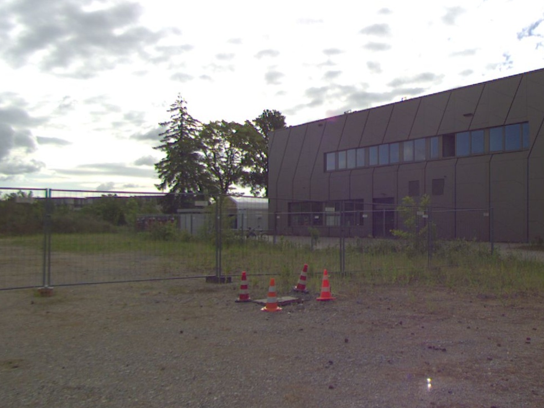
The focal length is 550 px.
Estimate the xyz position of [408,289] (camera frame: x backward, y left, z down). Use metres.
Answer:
(-11.52, -2.95, 1.77)

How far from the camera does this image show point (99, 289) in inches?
461

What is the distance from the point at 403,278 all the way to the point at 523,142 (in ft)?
91.2

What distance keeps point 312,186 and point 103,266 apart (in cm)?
3242

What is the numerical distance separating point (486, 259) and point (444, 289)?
690cm

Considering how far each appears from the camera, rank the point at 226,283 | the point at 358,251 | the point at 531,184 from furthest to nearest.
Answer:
the point at 531,184
the point at 358,251
the point at 226,283

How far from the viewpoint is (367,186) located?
42.6m

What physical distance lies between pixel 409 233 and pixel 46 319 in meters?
15.4

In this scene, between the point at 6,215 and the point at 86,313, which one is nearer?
the point at 86,313

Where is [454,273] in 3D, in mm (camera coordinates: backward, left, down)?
(-14151, -4889, 1782)

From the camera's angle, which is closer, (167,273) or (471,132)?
(167,273)

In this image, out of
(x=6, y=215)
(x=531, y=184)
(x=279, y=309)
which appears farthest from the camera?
(x=6, y=215)

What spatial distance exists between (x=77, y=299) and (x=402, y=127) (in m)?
32.9

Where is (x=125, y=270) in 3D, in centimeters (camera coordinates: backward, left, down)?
(-1644, 409, 184)

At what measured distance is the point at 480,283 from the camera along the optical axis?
1291 centimetres

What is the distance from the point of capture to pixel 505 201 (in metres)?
32.0

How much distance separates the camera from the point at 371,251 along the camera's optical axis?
20.2 metres

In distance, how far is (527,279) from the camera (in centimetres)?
1333

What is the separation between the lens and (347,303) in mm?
9437

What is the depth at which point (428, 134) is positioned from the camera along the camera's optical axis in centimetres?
3755

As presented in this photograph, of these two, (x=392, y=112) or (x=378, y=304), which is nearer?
(x=378, y=304)

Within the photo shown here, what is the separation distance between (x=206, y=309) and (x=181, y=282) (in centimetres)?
385

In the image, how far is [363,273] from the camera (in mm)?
14514
